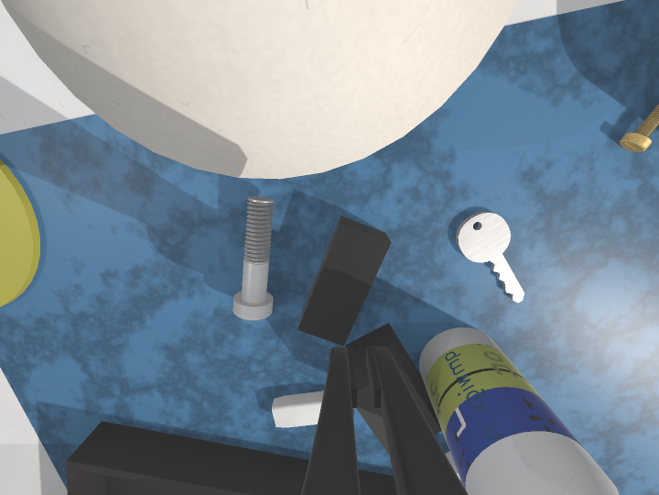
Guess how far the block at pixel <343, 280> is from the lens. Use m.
Looking through the camera, the block at pixel <343, 280> is about 0.140 m away.
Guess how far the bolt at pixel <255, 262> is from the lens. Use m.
Looking through the camera, the bolt at pixel <255, 262> is about 0.141 m away.
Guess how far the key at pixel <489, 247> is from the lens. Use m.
Looking through the camera, the key at pixel <489, 247> is about 0.148 m away.
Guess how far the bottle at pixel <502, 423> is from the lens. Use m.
Looking through the camera, the bottle at pixel <502, 423> is about 0.107 m away.
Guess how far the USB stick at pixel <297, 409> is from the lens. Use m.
Looking through the camera, the USB stick at pixel <297, 409> is about 0.169 m away.
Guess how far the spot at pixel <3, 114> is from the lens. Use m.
Looking through the camera, the spot at pixel <3, 114> is about 0.141 m away.
